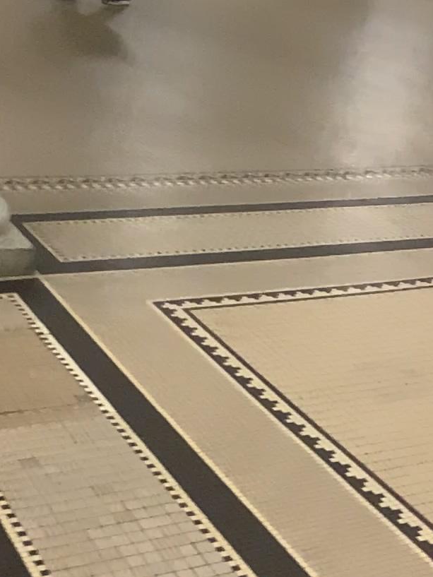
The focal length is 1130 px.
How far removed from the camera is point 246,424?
323 cm

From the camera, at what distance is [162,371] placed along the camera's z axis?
3.49m

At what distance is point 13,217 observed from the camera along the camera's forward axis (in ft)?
15.2

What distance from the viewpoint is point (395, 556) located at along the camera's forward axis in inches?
105

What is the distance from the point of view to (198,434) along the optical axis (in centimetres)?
313

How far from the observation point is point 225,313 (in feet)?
13.2
